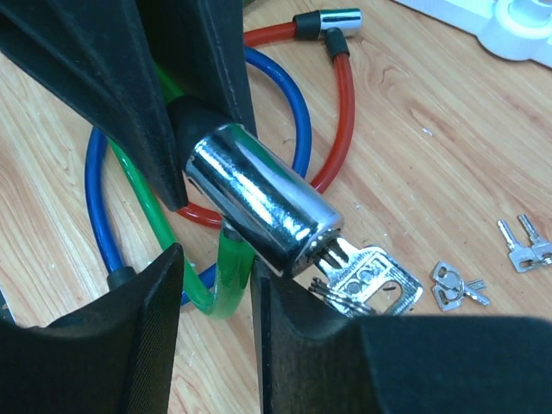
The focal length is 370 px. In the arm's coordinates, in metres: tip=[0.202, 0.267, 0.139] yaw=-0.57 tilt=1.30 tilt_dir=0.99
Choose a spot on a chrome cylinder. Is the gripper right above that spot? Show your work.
Chrome cylinder: at (275, 210)
Spot straight below the gripper: (218, 253)
Offset right in the image ≈ 0.014 m
Offset up in the image ≈ -0.009 m (measured in the arm's xy plane; from this camera angle, the point appears above the landing spot)
Image right, in the arm's axes = (cos(yaw), sin(yaw)) = (cos(-0.57), sin(-0.57)) = (0.842, -0.540)
Image up, in the arm's axes = (-sin(yaw), cos(yaw)) = (0.540, 0.842)
Move = offset right · image right + offset up · image up = 0.014 · (0.842, -0.540) + (-0.009) · (0.540, 0.842) = (0.007, -0.015) m
New position = tip + move = (0.202, 0.267) + (0.007, -0.015) = (0.209, 0.252) m
Length of the move = √(0.007² + (-0.015)²) = 0.017 m
Lined up (within 0.02 m)? 0.017 < 0.02, so yes
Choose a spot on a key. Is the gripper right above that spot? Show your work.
Key: at (522, 254)
Spot straight below the gripper: (218, 253)
Offset right in the image ≈ 0.226 m
Offset up in the image ≈ 0.036 m
Image right, in the arm's axes = (cos(yaw), sin(yaw)) = (cos(-0.57), sin(-0.57)) = (0.842, -0.540)
Image up, in the arm's axes = (-sin(yaw), cos(yaw)) = (0.540, 0.842)
Move = offset right · image right + offset up · image up = 0.226 · (0.842, -0.540) + 0.036 · (0.540, 0.842) = (0.210, -0.092) m
New position = tip + move = (0.202, 0.267) + (0.210, -0.092) = (0.412, 0.175) m
Length of the move = √(0.210² + (-0.092)²) = 0.229 m
Lined up (within 0.02 m)? 0.229 ≥ 0.02, so no
